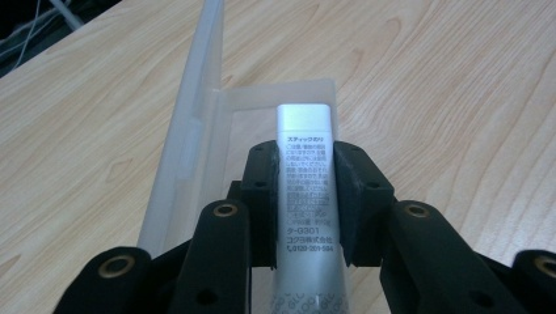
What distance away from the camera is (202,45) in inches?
3.96

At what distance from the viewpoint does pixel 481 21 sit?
19.5 cm

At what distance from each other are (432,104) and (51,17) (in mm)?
1989

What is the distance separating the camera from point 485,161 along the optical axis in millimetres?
148

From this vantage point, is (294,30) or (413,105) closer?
(413,105)

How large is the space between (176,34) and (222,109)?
4.50 inches

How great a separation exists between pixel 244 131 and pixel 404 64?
11.5 cm

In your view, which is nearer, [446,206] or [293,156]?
[293,156]

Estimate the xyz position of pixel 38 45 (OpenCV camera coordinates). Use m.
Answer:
(-1.196, -0.562, 1.411)

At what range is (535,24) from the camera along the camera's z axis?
185mm

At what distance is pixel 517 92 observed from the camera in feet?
0.538

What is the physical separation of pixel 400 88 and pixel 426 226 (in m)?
0.136

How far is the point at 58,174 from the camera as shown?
200mm

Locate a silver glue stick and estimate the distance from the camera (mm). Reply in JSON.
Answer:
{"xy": [304, 177], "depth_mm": 95}

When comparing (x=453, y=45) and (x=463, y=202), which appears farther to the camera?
(x=453, y=45)

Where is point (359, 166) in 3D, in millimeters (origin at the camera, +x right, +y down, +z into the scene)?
(24, 3, 84)

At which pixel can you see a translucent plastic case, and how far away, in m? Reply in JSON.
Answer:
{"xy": [217, 123], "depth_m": 0.184}

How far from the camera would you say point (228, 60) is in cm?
22.3

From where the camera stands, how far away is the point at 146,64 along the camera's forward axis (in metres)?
0.241
